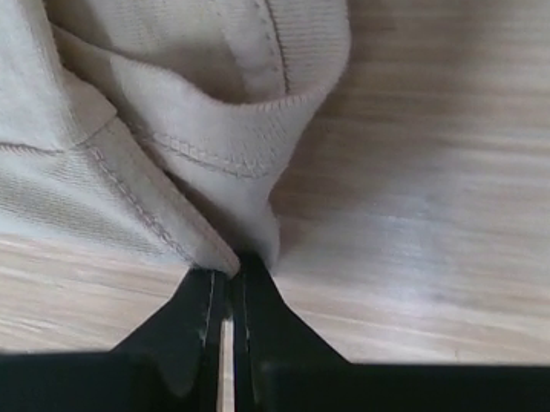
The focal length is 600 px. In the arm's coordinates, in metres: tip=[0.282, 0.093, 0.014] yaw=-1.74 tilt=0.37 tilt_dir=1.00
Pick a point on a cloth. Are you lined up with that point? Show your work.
Cloth: at (34, 29)
Spot straight below the gripper: (237, 252)
Error right in the image ≈ -0.038 m
Error up in the image ≈ 0.058 m
Image right, in the arm's axes = (cos(yaw), sin(yaw)) = (cos(-1.74), sin(-1.74)) = (-0.168, -0.986)
Image up, in the arm's axes = (-sin(yaw), cos(yaw)) = (0.986, -0.168)
Move = error right × image right + error up × image up = -0.038 × (-0.168, -0.986) + 0.058 × (0.986, -0.168) = (0.064, 0.028) m
New position = tip + move = (0.282, 0.093) + (0.064, 0.028) = (0.346, 0.121) m
Distance to move = √(0.064² + 0.028²) = 0.070 m
Lined up (within 0.02 m)? 0.070 ≥ 0.02, so no
